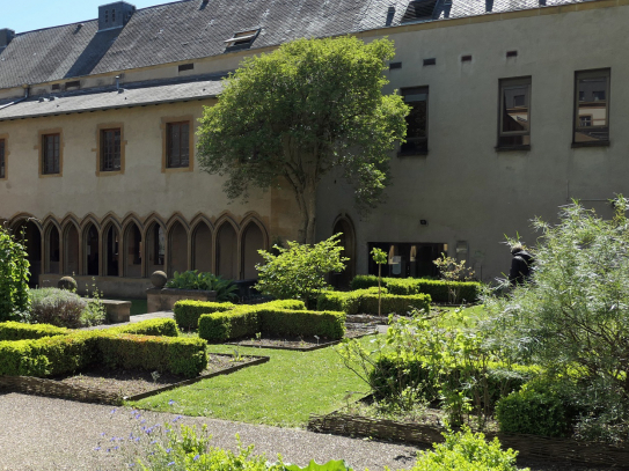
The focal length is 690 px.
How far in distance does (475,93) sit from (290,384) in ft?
43.1

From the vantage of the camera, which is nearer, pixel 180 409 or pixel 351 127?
pixel 180 409

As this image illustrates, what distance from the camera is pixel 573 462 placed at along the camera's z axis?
18.5ft

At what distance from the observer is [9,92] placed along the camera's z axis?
27360mm

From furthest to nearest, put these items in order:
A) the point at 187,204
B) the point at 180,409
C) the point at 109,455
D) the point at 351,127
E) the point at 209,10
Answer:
the point at 209,10
the point at 187,204
the point at 351,127
the point at 180,409
the point at 109,455

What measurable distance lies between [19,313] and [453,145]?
1244cm

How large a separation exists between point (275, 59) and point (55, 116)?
9.52m

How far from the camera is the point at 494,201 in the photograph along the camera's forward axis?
19.0 meters

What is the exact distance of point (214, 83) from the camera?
840 inches

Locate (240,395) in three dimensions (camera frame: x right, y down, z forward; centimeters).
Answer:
(-84, 180, 784)

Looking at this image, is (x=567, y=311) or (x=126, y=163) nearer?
(x=567, y=311)

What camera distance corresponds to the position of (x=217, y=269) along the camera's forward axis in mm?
21243

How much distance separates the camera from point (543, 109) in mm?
18458

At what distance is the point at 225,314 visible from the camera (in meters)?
11.8

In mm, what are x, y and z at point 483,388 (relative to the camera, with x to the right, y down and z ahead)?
(1566, 1419, 6586)

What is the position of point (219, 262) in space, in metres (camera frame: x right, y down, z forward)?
(-3.05, 0.85, 22.08)

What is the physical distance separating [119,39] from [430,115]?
44.4 feet

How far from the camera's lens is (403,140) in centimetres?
1901

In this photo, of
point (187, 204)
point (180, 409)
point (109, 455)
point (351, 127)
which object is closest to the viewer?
point (109, 455)

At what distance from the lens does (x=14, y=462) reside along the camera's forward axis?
17.8ft

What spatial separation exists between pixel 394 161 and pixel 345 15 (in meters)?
5.18

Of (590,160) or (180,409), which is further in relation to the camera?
(590,160)

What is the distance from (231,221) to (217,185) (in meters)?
1.20
